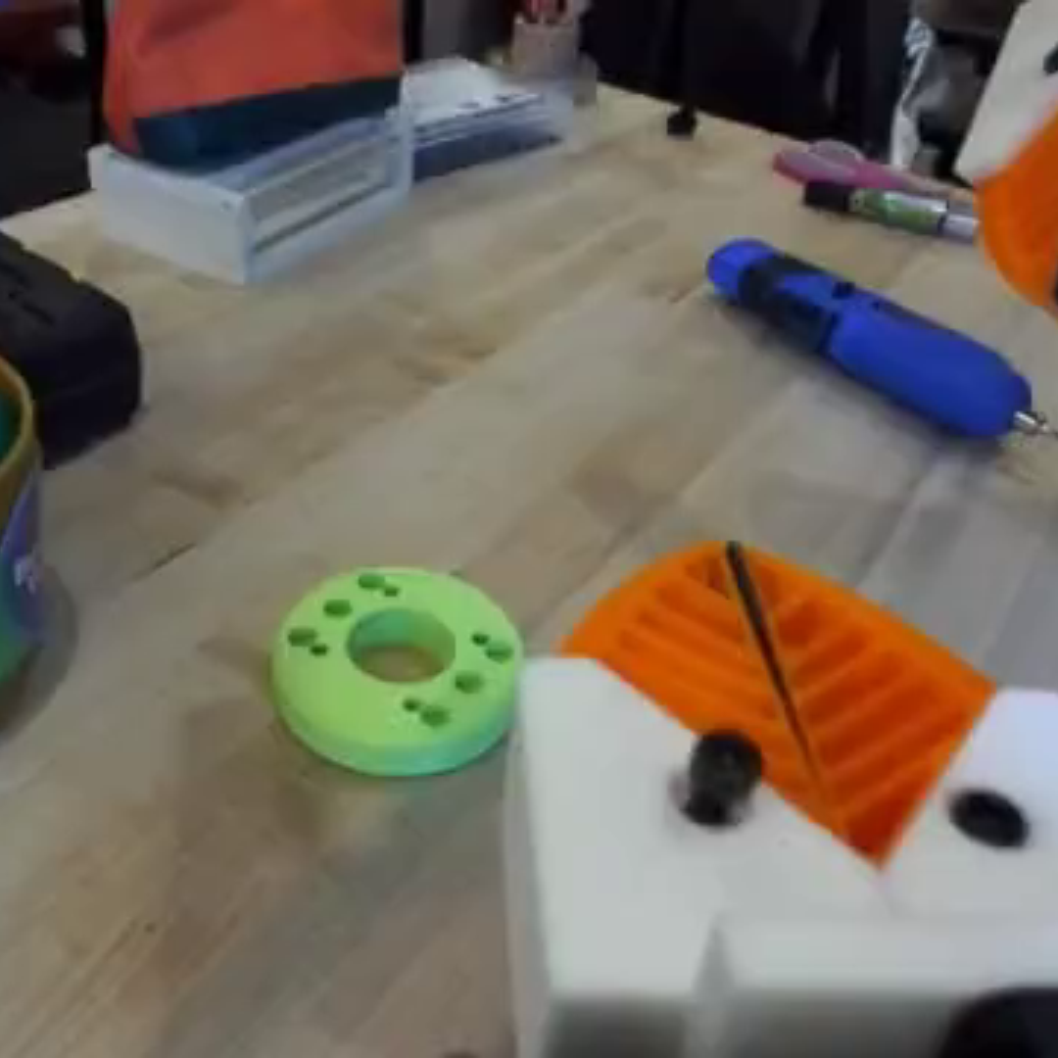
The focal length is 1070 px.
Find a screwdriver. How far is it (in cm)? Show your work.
Position in the image: (927, 365)
Endpoints: (709, 260), (1056, 433)
Span in pixels = √((1056 − 709)² + (433 − 260)²) = 388 px
Real span ≈ 21.6 cm
Distance = focal length × real span / span in pixels = 1070 × 21.6 / 388 = 59.6 cm
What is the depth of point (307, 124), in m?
0.654
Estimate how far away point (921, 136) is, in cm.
133.7
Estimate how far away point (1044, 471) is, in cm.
53.9
